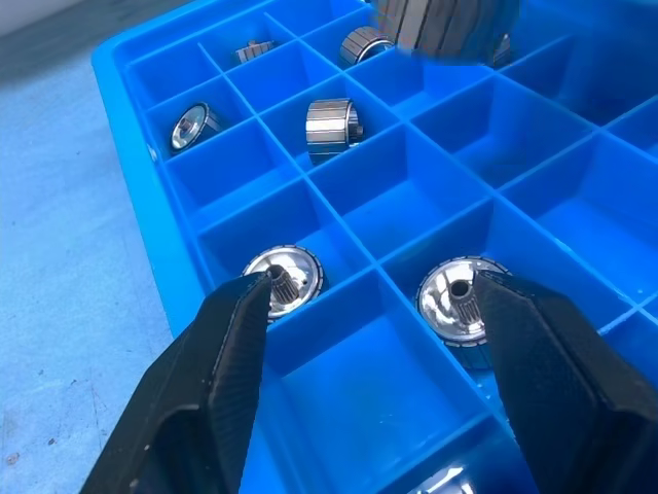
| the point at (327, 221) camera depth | 17.1 centimeters |
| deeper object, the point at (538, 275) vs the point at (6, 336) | the point at (6, 336) |
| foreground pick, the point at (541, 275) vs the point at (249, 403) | the point at (249, 403) |
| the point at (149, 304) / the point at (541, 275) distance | 16.8 centimeters |
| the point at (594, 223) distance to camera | 16.4 centimeters |
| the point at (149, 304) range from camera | 19.0 centimeters |
